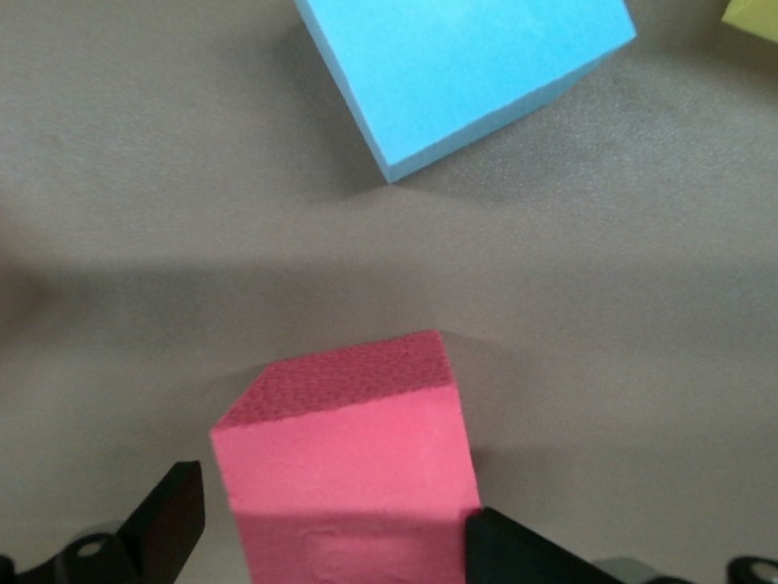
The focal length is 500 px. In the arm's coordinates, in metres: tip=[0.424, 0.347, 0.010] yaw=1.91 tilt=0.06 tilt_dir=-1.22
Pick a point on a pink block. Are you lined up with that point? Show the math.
Pink block: at (342, 451)
Where the gripper would land: (345, 470)
Offset right in the picture ≈ 0.006 m
Offset up in the picture ≈ 0.028 m
Picture right, in the arm's axes = (cos(yaw), sin(yaw)) = (cos(1.91), sin(1.91)) = (-0.333, 0.943)
Picture up, in the arm's axes = (-sin(yaw), cos(yaw)) = (-0.943, -0.333)
Move = offset right × picture right + offset up × picture up = 0.006 × (-0.333, 0.943) + 0.028 × (-0.943, -0.333) = (-0.028, -0.004) m
Goal = tip + move = (0.424, 0.347) + (-0.028, -0.004) = (0.396, 0.343) m
Length of the move = √((-0.028)² + (-0.004)²) = 0.028 m
Lined up (within 0.02 m)? 0.028 ≥ 0.02, so no
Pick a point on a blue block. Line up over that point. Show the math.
Blue block: at (436, 60)
Where the gripper would land: (345, 470)
Offset right in the picture ≈ 0.027 m
Offset up in the picture ≈ 0.113 m
Picture right, in the arm's axes = (cos(yaw), sin(yaw)) = (cos(1.91), sin(1.91)) = (-0.333, 0.943)
Picture up, in the arm's axes = (-sin(yaw), cos(yaw)) = (-0.943, -0.333)
Move = offset right × picture right + offset up × picture up = 0.027 × (-0.333, 0.943) + 0.113 × (-0.943, -0.333) = (-0.116, -0.012) m
Goal = tip + move = (0.424, 0.347) + (-0.116, -0.012) = (0.308, 0.335) m
Length of the move = √((-0.116)² + (-0.012)²) = 0.117 m
Lined up to begin with (within 0.02 m)? 0.117 ≥ 0.02, so no
